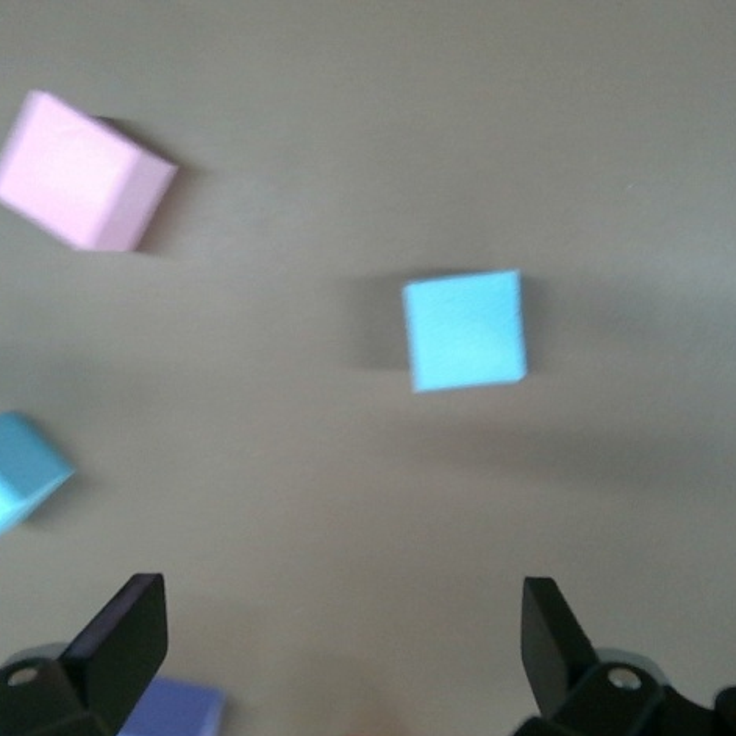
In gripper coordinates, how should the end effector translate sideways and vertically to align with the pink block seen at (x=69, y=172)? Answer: The sideways and vertical offset from the gripper's axis to the pink block seen at (x=69, y=172) is 15.9 centimeters left and 16.1 centimeters up.
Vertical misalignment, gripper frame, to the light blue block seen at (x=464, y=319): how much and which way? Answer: 8.1 centimeters up in the tool frame.
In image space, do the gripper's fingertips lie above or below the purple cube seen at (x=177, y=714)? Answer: The gripper's fingertips appear above the purple cube seen at (x=177, y=714) in the image.
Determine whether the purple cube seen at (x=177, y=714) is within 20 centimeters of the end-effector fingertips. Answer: no
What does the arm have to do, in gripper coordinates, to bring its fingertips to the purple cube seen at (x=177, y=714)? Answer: It's 13.4 centimeters left, 19.5 centimeters down and 24.3 centimeters forward.
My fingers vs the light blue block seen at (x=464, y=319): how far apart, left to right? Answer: My estimate is 5.5 centimeters right.
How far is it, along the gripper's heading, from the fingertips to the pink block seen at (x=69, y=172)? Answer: Approximately 17.6 centimeters.
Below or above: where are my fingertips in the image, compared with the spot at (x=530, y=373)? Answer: The fingertips appear below the spot at (x=530, y=373) in the image.
